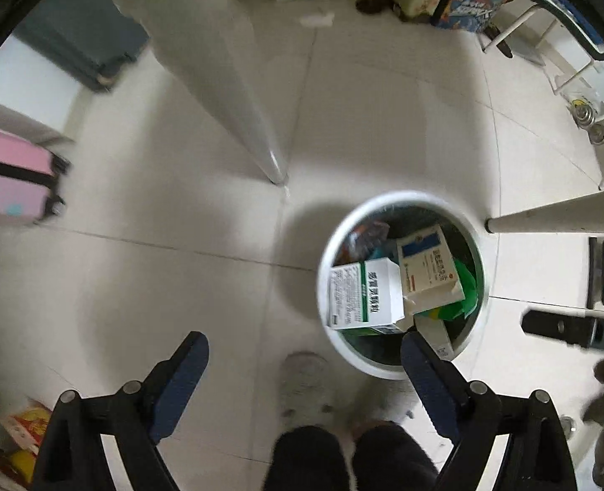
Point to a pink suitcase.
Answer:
(8, 178)

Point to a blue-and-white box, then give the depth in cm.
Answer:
(427, 266), 30.4 cm

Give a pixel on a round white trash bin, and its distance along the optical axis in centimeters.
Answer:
(329,245), 31.6 centimeters

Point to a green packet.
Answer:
(467, 285)

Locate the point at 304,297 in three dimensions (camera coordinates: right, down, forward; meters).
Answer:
(0.007, 0.117, 0.574)

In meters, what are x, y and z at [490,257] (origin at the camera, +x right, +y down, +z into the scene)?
(0.518, 0.024, 0.571)

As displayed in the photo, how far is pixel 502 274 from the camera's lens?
0.569 meters

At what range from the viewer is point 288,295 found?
57.4 centimetres

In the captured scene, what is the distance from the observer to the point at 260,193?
583mm

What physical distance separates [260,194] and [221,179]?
105 mm

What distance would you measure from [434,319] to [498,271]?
45.9cm

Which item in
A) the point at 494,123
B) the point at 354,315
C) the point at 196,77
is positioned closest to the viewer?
the point at 196,77

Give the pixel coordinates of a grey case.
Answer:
(83, 31)

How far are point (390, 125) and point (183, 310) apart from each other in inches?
27.57

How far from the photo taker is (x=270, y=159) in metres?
0.409

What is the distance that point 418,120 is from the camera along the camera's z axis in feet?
1.926

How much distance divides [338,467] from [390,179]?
24.98 inches

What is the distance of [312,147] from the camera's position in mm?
587

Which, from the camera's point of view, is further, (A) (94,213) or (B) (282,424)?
(A) (94,213)

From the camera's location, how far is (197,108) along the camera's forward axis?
0.596 metres

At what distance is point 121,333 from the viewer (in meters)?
0.575

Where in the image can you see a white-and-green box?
(364,297)

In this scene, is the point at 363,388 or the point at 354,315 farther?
the point at 363,388
